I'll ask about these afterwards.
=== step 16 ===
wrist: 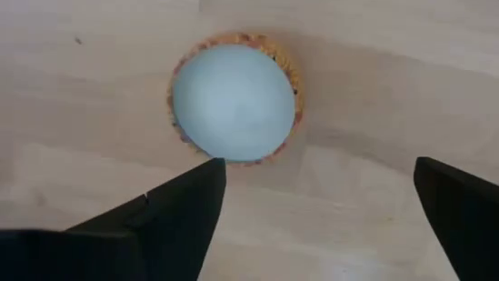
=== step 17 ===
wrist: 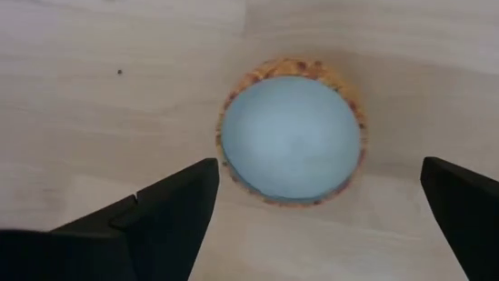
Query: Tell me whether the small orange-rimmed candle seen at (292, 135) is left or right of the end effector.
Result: left
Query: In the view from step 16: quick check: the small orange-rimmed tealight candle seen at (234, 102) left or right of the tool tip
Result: left
